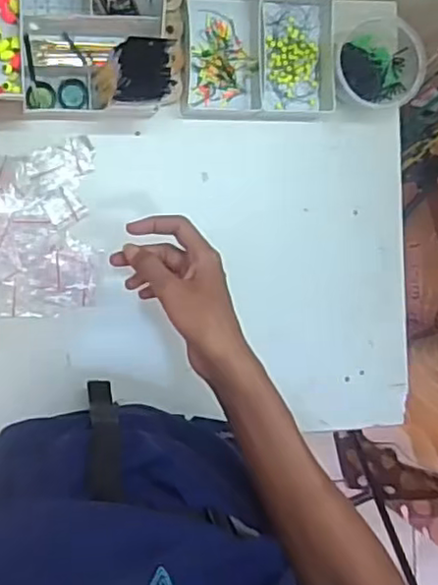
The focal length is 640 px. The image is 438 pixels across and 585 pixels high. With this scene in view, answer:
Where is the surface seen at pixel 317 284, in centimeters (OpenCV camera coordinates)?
(10.8, -1.2, 75.8)

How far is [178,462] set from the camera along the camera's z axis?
1.742 ft

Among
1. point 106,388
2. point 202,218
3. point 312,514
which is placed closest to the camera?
point 312,514

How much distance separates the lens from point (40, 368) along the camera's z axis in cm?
66.8

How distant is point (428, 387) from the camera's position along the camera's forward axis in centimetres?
128.3

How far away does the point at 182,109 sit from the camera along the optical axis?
0.688 meters

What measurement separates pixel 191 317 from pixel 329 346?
0.301 metres

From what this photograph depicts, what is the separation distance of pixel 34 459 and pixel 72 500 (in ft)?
0.203

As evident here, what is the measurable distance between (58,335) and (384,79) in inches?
18.09

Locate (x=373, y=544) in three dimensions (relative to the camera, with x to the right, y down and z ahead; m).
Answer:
(0.102, 0.171, 0.478)

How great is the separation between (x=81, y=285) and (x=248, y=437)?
26.8 cm

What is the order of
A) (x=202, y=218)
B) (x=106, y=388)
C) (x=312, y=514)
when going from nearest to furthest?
(x=312, y=514), (x=106, y=388), (x=202, y=218)

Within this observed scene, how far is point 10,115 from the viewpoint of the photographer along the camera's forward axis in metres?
0.644

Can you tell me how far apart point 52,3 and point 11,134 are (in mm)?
146

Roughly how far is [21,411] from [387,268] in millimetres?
443

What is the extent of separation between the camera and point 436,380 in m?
1.251

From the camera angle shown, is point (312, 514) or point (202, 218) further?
point (202, 218)

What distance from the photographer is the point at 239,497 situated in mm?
517

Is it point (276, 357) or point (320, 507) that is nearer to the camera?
point (320, 507)

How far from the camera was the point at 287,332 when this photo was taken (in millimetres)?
754

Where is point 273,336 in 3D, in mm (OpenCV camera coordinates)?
(57, 47, 756)

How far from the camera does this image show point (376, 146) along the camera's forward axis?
0.757m

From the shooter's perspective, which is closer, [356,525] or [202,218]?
[356,525]
